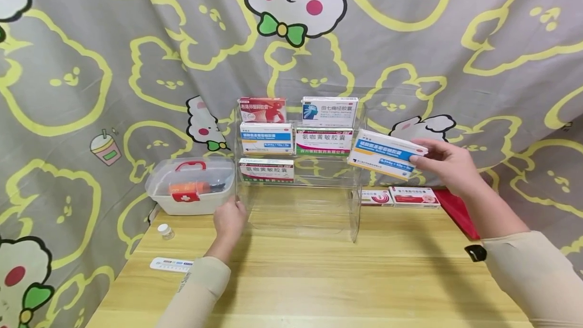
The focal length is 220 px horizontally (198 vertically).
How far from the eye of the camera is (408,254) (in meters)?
0.553

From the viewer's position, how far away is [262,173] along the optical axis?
55.6 cm

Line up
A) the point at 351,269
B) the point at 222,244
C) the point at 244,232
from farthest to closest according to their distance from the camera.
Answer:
the point at 244,232, the point at 351,269, the point at 222,244

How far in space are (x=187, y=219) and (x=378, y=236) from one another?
55.6 centimetres

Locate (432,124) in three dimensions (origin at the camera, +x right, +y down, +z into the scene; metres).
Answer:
(0.368, -0.115, 0.578)

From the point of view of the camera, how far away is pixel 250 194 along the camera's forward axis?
0.735 m

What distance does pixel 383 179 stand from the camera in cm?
73.8

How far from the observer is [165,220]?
66.7 cm

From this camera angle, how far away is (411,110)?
0.540 metres

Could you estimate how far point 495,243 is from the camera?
0.306 metres

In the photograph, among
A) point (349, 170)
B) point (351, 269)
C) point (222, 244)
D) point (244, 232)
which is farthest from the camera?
point (349, 170)

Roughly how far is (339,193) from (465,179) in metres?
0.413

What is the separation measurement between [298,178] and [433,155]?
407 millimetres

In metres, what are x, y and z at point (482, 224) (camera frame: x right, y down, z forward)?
(0.297, 0.103, 0.340)

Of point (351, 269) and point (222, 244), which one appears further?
point (351, 269)

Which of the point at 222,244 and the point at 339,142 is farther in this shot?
the point at 339,142

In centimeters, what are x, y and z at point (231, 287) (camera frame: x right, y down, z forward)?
(-13.5, 31.0, 49.8)

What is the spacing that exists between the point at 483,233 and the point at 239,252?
20.04 inches

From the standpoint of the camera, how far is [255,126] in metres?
0.532

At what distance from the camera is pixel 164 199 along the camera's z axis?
2.063 ft

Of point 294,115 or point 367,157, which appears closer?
point 367,157

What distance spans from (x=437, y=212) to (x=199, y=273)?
0.639 meters

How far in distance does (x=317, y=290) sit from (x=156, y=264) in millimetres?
393
